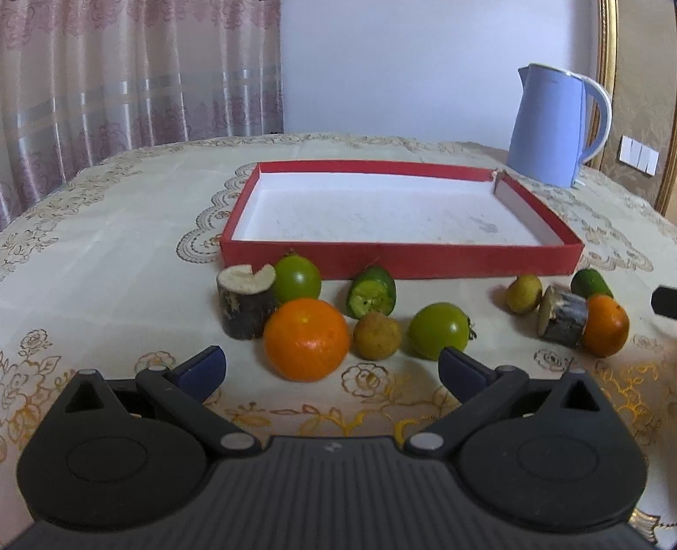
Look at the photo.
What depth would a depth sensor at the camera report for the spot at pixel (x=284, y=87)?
117.2 cm
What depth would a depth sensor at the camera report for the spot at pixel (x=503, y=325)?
19.7 cm
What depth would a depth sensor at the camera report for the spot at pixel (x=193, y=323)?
19.0 cm
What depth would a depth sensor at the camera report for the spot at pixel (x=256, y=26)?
95.9 cm
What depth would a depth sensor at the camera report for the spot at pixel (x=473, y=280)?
23.7 cm
